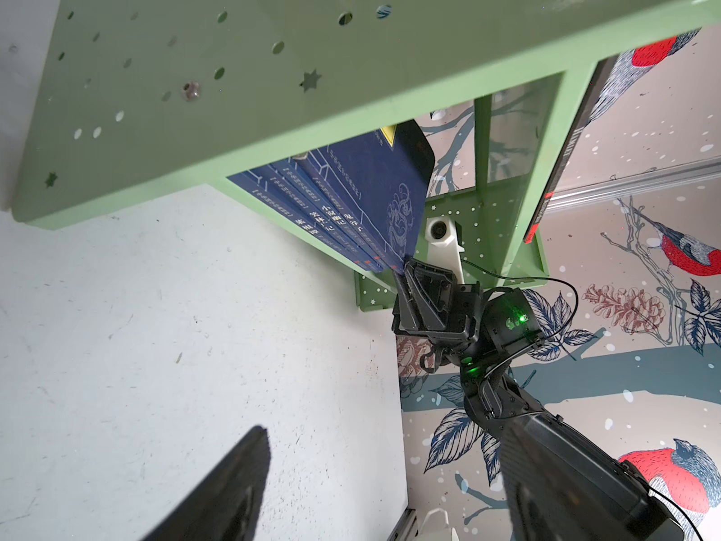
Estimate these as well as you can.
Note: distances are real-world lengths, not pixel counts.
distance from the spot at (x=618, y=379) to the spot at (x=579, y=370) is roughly 82 millimetres
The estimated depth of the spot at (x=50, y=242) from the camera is 187 millimetres.
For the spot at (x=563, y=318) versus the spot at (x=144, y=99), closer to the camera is the spot at (x=144, y=99).
